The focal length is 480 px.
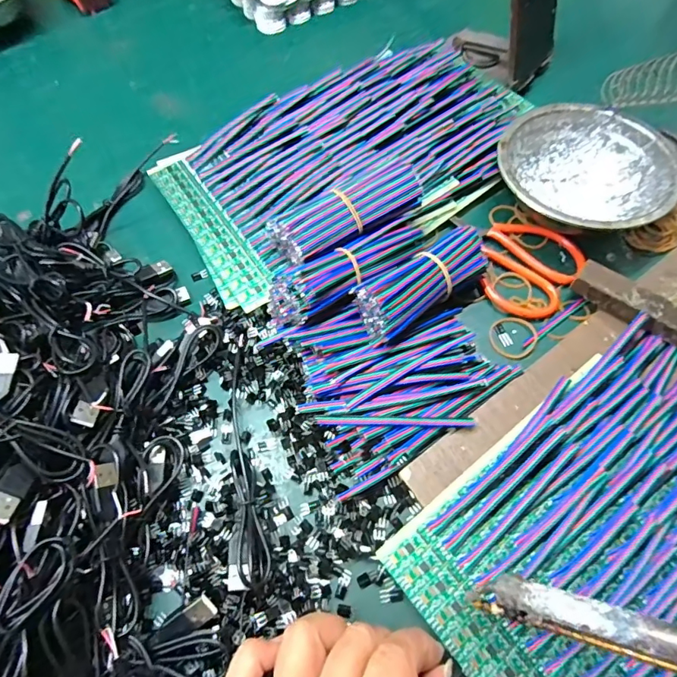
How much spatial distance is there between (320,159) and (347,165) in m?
0.023

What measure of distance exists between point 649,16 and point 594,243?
650mm

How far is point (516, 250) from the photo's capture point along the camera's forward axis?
36.1 centimetres

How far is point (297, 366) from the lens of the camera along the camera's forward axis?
0.315m

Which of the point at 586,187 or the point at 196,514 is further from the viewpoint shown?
the point at 586,187

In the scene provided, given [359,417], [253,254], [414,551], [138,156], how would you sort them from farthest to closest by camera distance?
[138,156] > [253,254] > [359,417] > [414,551]

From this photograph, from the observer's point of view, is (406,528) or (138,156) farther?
(138,156)

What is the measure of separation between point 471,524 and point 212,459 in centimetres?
15.9

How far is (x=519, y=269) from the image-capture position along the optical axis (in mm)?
352

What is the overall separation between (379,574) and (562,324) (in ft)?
0.687

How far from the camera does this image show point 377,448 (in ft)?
0.926

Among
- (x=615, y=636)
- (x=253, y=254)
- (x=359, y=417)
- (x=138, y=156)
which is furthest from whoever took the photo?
(x=138, y=156)

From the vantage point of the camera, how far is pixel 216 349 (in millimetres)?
326

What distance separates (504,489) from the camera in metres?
0.273

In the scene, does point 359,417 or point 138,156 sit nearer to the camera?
point 359,417

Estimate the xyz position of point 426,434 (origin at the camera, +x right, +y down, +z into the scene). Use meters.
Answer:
(0.053, 0.058, 0.288)

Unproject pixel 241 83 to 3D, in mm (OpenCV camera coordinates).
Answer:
(-95, -251, 468)

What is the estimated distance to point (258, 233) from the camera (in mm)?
363

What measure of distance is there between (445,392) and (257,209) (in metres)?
0.203

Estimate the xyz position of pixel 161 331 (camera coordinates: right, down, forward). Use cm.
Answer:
(-12.8, -0.5, 34.4)

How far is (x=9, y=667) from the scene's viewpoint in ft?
0.684

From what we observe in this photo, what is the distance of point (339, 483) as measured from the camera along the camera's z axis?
0.287 metres

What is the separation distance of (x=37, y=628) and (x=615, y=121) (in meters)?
0.497
